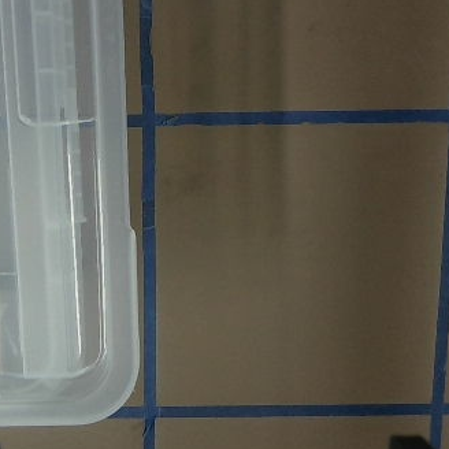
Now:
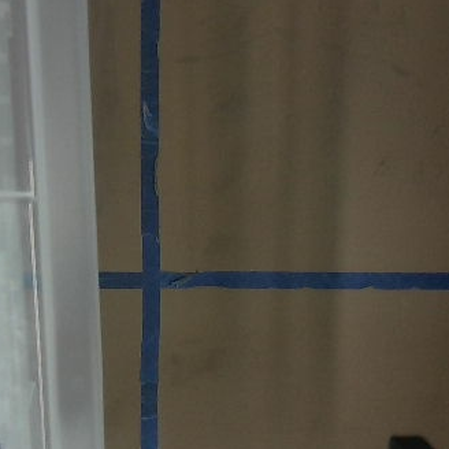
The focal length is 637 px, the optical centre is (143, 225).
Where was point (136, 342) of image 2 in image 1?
[138, 169]
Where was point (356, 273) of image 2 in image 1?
[297, 112]
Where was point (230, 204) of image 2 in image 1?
[204, 62]
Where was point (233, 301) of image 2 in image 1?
[208, 135]
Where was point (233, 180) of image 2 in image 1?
[206, 43]
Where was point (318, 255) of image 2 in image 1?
[268, 99]
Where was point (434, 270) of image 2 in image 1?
[353, 108]
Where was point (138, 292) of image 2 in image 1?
[140, 129]
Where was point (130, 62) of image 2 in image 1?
out of view
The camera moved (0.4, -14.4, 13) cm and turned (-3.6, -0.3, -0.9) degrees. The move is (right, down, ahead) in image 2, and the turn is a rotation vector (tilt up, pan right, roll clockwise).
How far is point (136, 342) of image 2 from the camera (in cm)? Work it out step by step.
In image 1: (138, 169)
Lens distortion: small
With the camera's turn undone = (138, 169) rotated by (3.6, 0.3, 0.9) degrees = (143, 128)
Parallax in y = 128 - 342 = -214 px
Pixels from centre = 128 - 225 = -97 px
Depth = (focal length × move down - pixels from centre × move ahead) / parallax = (637 × (-14.4) - (-97) × 13) / (-214) = (-9172.8 - (-1261)) / (-214) = -7911.8 / (-214) = 37.0 cm
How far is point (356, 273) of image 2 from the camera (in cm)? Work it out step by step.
In image 1: (297, 112)
Lens distortion: small
With the camera's turn undone = (297, 112) rotated by (3.6, 0.3, 0.9) degrees = (305, 73)
Parallax in y = 73 - 273 = -200 px
Pixels from centre = 73 - 225 = -152 px
Depth = (focal length × move down - pixels from centre × move ahead) / parallax = (637 × (-14.4) - (-152) × 13) / (-200) = (-9172.8 - (-1976)) / (-200) = -7196.8 / (-200) = 36.0 cm
